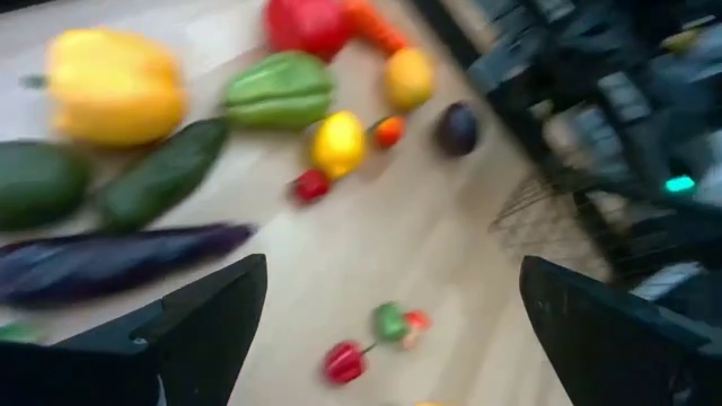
Question: With 12 o'clock as straight ahead, which is closer to the direction of the purple eggplant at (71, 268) for a viewer in front of the camera looking back at it: 9 o'clock or 3 o'clock?
Answer: 3 o'clock

Question: Which side of the purple eggplant is the midpoint between the purple eggplant and the yellow lemon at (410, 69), right or left?
Answer: right

Question: If you rotated this photo by 180 degrees, would the yellow lemon be the lower of the two, compared with the purple eggplant?
Answer: yes

Question: Assuming the purple eggplant and the red tomato at (307, 24) were identical in real size, which would cover fewer pixels, the purple eggplant or the red tomato at (307, 24)?
Answer: the red tomato

